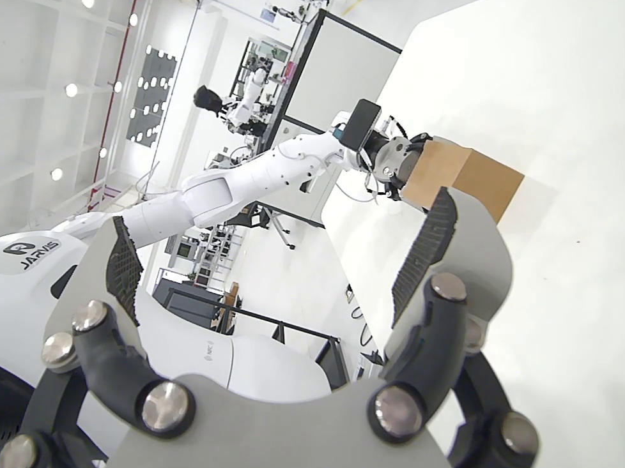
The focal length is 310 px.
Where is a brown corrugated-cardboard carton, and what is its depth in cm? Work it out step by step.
Position in the image: (444, 165)
Edges: (416, 163), (506, 207)
Size in the image = sqrt((506 - 416)^2 + (207 - 163)^2) = 100 px
True size: about 11.6 cm
Depth = focal length * true size / size in the image = 310 * 11.6 / 100 = 36.0 cm
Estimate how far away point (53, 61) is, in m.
4.248
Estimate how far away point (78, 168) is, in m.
5.742
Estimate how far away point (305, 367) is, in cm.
54.5
